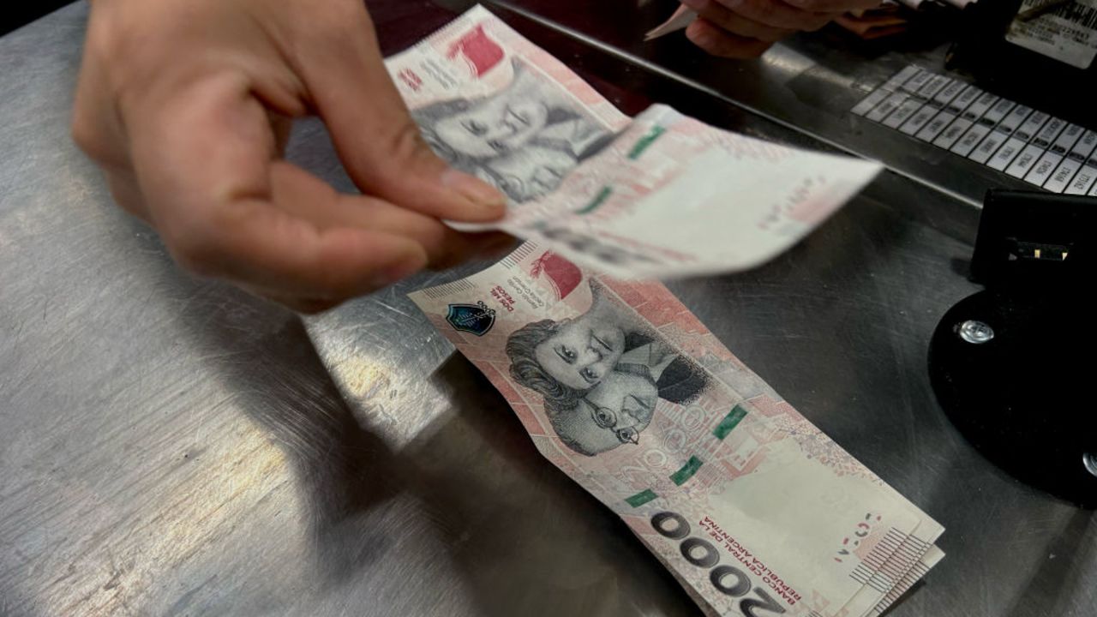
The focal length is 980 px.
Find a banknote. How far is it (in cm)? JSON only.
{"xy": [682, 440], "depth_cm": 25.4}
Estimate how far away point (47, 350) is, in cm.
28.0
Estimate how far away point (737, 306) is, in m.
0.288
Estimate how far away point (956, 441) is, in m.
0.256
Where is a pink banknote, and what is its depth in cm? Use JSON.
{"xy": [610, 160], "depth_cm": 24.1}
